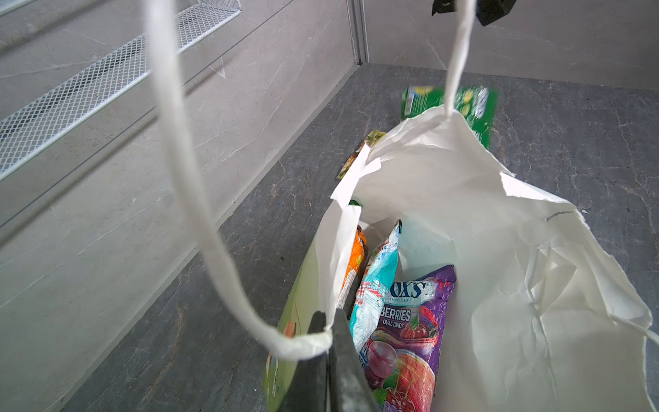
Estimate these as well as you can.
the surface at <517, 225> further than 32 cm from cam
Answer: No.
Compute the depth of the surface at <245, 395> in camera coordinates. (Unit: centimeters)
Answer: The z-distance from the camera to the surface at <245, 395> is 31.5 cm.
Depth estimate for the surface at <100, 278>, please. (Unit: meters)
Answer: The surface at <100, 278> lies at roughly 0.381 m from the camera.
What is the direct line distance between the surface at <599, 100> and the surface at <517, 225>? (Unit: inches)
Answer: Between the surface at <599, 100> and the surface at <517, 225>, the distance is 18.7 in.
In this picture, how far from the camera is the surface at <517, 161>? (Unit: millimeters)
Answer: In this image, the depth of the surface at <517, 161> is roughly 410 mm.
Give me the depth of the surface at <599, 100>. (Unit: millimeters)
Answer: From the viewpoint of this photo, the surface at <599, 100> is 439 mm away.
